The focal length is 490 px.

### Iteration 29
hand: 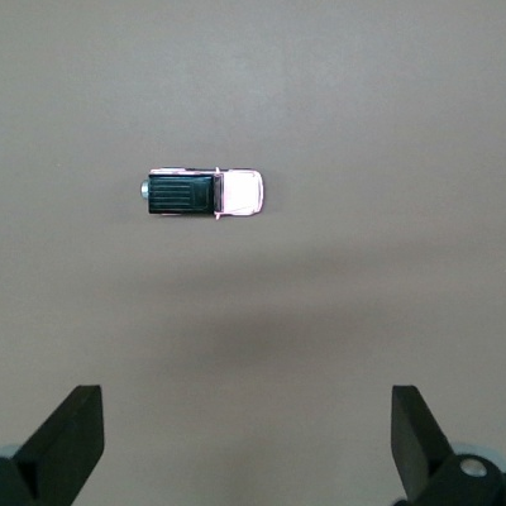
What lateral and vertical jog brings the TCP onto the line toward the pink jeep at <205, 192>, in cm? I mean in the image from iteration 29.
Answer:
7.0 centimetres left; 4.6 centimetres up

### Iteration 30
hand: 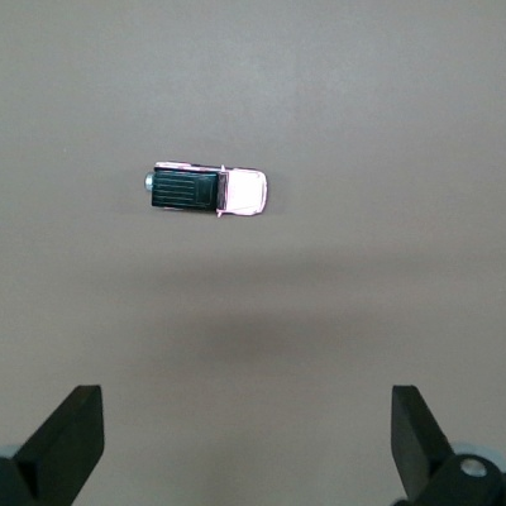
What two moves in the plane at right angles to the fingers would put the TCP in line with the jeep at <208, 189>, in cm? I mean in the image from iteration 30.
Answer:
6.8 centimetres left; 5.0 centimetres up
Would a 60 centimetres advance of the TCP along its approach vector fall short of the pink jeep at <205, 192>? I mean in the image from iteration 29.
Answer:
no
